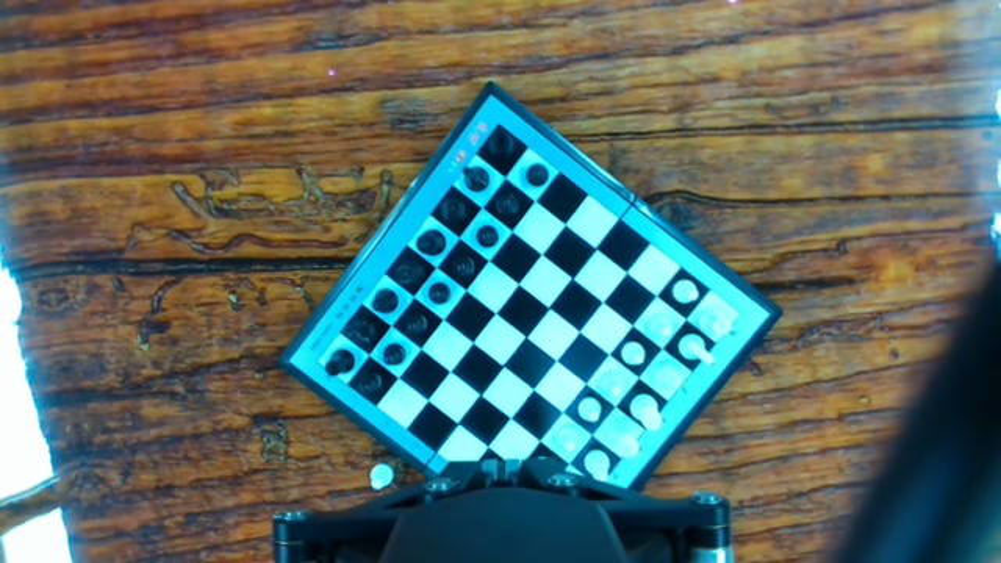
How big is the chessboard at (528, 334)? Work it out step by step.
Real size ~ 21.7 cm
Edges: (385, 223), (671, 445)
Size in the image = sqrt((671 - 385)**2 + (445 - 223)**2) = 362 px
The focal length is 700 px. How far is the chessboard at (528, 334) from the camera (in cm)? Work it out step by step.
Distance = focal length * real size / size in the image = 700 * 21.7 / 362 = 42.0 cm
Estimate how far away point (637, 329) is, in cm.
42.1
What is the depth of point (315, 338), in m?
0.426
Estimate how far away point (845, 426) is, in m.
0.440
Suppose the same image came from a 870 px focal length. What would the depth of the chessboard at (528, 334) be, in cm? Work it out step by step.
Distance = focal length * real size / size in the image = 870 * 21.7 / 362 = 52.2 cm
